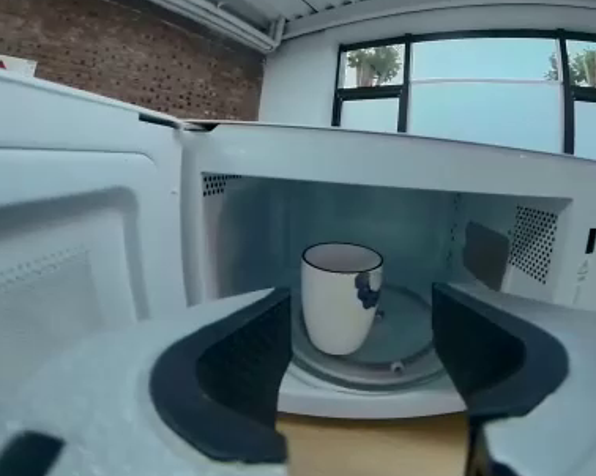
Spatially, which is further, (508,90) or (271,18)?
(271,18)

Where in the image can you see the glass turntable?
(399, 355)

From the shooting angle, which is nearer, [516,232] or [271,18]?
[516,232]

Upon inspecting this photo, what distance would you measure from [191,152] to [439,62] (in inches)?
106.69

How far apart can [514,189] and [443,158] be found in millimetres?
60

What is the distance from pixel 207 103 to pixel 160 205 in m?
2.92

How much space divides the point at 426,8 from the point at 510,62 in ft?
3.30

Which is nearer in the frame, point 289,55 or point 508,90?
point 508,90

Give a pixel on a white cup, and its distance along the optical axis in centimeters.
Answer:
(341, 293), 20.9 centimeters

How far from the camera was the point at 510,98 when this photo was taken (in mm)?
1387

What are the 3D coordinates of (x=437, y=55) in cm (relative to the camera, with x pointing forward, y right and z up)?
(166.7, 137.4, 182.5)

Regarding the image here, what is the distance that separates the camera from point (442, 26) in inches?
56.50

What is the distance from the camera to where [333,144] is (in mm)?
136

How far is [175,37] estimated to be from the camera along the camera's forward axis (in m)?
1.90

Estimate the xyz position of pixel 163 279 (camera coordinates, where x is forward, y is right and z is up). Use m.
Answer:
(0.159, -0.090, -0.030)

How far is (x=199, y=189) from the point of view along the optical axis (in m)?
0.17

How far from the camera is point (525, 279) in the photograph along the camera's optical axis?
17.2 cm

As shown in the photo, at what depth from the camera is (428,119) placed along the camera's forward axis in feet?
6.35

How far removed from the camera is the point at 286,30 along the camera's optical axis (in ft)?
7.63
